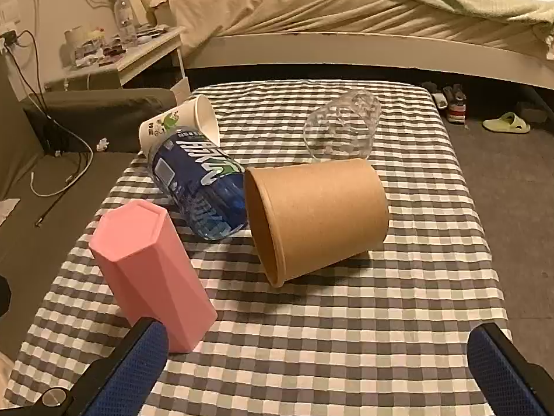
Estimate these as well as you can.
Any idea how wide the blue-labelled bottle is in cm? Tell me briefly.
Answer: The blue-labelled bottle: about 5.9 cm.
Between the brown paper cup located at (311, 214) and the pink hexagonal cup located at (136, 246), what's the distance in cm? Tell me briefly.
Answer: Just about 11.0 cm.
narrower than 4 cm, the brown paper cup located at (311, 214)?
Answer: no
depth from camera for the blue-labelled bottle
Use cm. Tell me briefly.
Answer: It's 27.9 cm away.
